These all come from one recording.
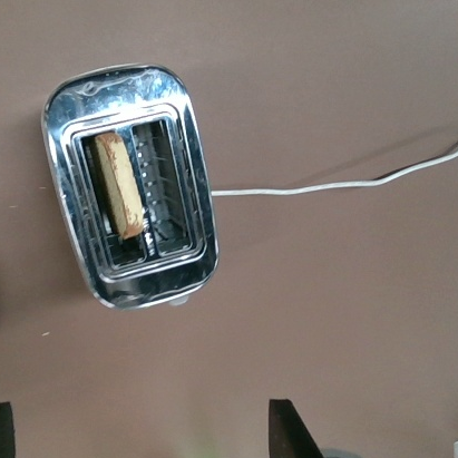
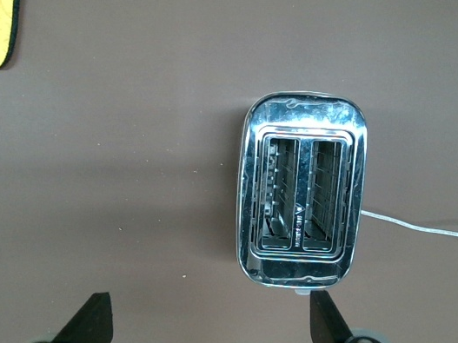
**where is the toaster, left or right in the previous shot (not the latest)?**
Left.

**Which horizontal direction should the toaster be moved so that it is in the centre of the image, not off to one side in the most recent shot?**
Left.

